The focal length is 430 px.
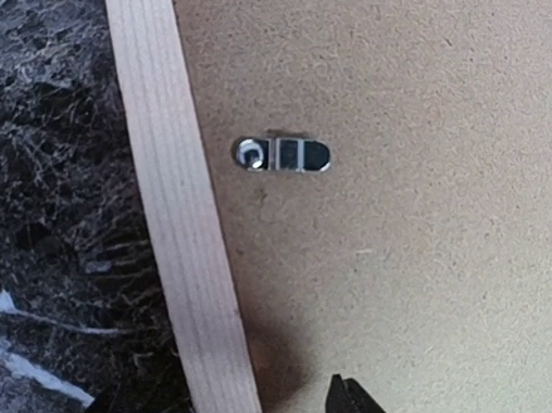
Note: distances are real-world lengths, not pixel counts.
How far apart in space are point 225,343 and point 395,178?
63mm

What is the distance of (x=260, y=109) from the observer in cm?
11.0

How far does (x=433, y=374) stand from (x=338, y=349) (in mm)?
35

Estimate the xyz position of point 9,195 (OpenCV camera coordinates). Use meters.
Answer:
(-0.070, -0.002, 0.098)

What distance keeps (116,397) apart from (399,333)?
0.259ft

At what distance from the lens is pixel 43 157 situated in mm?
101

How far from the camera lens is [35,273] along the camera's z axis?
10.1 centimetres

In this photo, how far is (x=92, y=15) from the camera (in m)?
0.103

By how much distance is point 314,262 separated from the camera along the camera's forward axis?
0.373 feet

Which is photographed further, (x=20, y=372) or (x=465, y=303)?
(x=465, y=303)

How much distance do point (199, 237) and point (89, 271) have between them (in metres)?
0.032

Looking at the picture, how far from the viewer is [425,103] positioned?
0.393 feet

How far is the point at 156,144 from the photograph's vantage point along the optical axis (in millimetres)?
99

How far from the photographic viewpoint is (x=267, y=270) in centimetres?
11.1

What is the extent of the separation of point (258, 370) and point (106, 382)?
0.042 metres

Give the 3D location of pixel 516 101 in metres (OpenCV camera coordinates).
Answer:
(0.082, -0.034, 0.128)

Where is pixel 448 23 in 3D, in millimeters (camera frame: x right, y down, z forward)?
(56, -57, 122)

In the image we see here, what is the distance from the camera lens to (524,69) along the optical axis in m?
0.129

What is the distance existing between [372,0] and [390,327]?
9.5 centimetres

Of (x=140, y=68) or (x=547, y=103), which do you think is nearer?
(x=140, y=68)

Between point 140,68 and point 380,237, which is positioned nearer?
point 140,68
